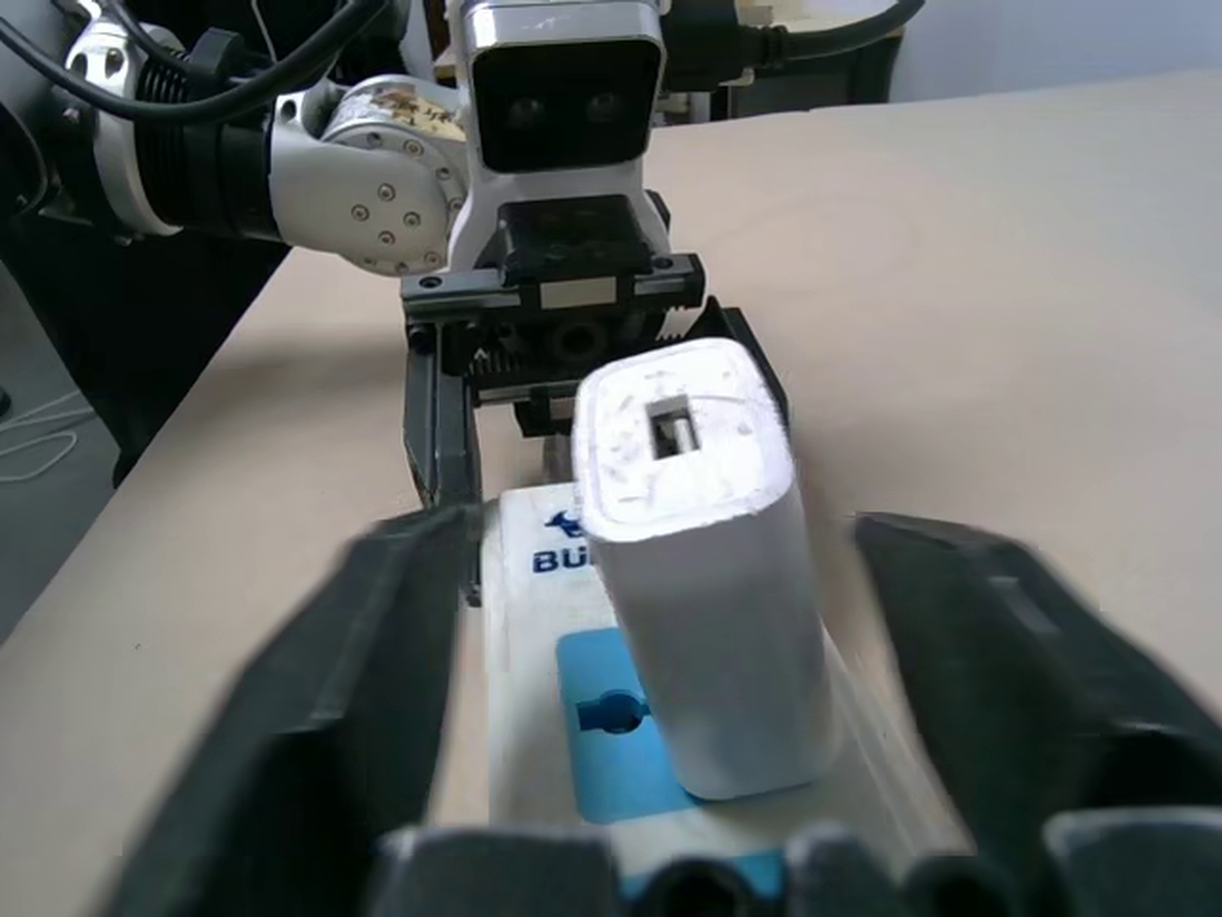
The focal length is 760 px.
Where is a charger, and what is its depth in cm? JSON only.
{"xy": [707, 575], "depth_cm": 7.9}
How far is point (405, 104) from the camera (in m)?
0.26
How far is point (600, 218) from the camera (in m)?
0.19
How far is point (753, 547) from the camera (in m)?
0.08
